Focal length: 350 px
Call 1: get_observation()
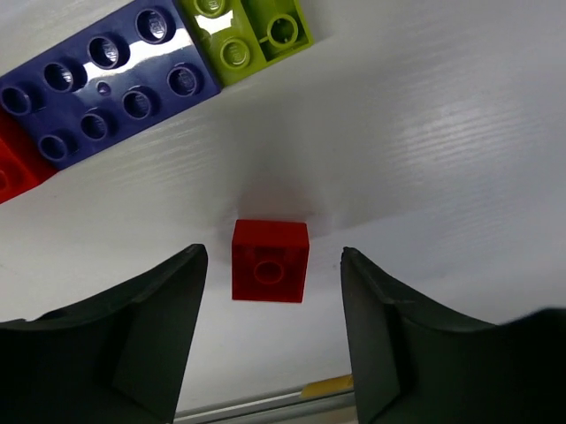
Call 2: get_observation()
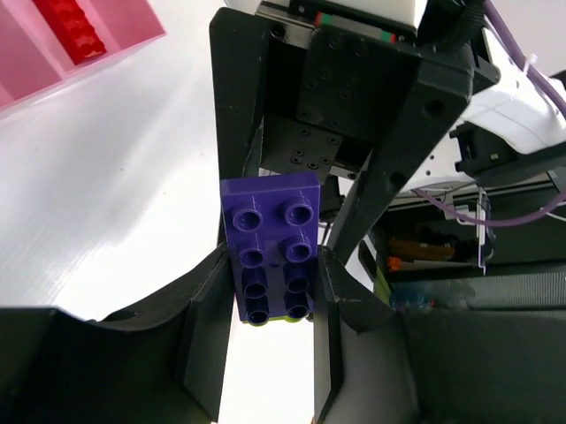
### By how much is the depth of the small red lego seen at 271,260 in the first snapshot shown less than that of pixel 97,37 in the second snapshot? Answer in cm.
21.4

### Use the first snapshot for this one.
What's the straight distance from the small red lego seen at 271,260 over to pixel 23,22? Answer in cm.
12.3

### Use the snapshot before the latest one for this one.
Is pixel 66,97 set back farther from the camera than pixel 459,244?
no

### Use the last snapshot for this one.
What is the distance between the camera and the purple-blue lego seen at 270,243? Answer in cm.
11.9

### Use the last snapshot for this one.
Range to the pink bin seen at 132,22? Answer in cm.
37.9

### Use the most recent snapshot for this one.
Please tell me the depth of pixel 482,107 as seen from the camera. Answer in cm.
28.9

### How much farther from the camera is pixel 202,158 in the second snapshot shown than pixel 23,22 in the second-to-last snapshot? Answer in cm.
38.9

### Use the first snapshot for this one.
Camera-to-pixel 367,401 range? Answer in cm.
9.9

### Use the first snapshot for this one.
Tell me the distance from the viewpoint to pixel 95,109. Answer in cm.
10.5

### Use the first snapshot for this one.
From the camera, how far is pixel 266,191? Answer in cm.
15.2

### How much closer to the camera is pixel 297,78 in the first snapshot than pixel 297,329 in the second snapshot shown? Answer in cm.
52.7

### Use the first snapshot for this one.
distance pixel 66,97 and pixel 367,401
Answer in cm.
12.7

